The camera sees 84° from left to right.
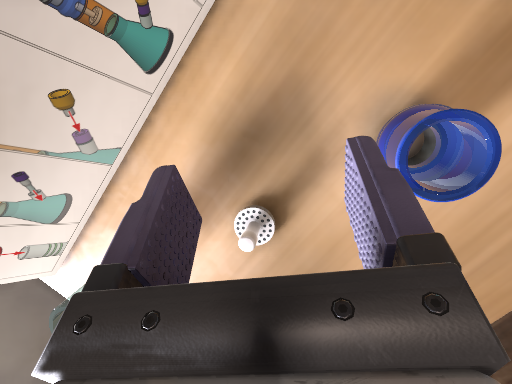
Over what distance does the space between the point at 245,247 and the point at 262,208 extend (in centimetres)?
4.5

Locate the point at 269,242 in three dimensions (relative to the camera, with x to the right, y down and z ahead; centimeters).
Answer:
(1.3, 5.0, 28.0)

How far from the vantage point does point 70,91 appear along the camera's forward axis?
0.20m

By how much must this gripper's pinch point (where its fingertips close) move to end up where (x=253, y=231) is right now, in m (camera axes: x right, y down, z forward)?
(-0.006, 0.038, 0.116)

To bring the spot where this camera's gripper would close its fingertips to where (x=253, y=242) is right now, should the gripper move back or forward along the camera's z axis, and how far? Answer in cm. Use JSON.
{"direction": "forward", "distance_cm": 10.2}

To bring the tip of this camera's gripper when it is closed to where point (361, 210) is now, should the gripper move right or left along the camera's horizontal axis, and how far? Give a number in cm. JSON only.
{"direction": "right", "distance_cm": 3.3}

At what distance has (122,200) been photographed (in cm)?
29.4

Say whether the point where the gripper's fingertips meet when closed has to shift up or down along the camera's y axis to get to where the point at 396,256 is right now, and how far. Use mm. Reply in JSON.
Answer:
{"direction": "down", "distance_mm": 21}

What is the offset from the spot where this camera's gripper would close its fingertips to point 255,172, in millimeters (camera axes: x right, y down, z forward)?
(-4, -14, 130)

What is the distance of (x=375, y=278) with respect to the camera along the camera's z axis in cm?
6.2

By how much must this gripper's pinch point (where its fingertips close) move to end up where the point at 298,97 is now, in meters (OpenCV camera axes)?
(0.032, -0.075, 0.105)

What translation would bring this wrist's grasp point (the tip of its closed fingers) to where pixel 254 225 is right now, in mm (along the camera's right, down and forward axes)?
(-5, 34, 127)

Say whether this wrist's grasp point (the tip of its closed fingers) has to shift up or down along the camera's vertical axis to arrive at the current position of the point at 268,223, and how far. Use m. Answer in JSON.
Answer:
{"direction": "down", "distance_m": 0.033}

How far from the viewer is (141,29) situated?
0.20m

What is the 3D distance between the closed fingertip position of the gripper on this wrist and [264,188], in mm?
133

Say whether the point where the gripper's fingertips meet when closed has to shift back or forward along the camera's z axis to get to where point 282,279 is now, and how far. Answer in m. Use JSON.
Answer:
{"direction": "back", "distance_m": 0.065}

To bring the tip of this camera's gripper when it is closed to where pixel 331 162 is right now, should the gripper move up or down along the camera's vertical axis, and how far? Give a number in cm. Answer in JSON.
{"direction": "up", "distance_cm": 2.2}

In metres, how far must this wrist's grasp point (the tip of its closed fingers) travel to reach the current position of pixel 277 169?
0.13

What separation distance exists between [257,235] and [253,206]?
2.9 centimetres
